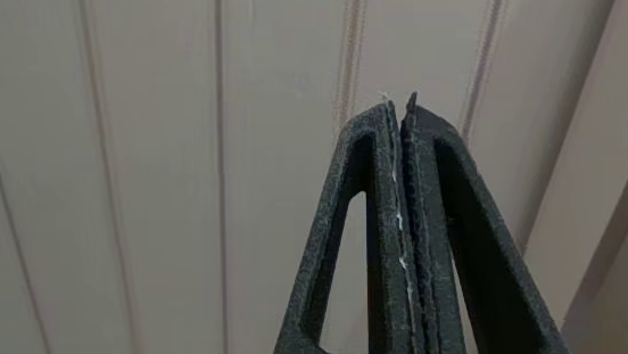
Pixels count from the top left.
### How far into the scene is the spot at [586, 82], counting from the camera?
Roughly 62.6 cm

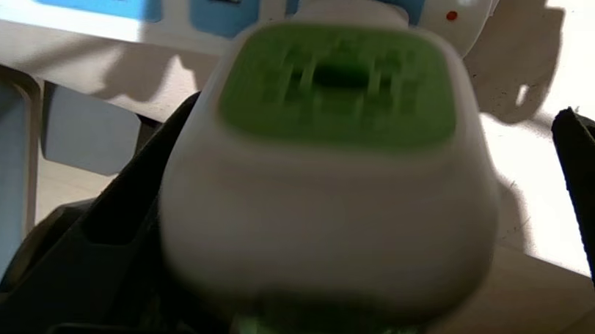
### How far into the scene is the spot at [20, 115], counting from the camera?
Roughly 122.0 cm

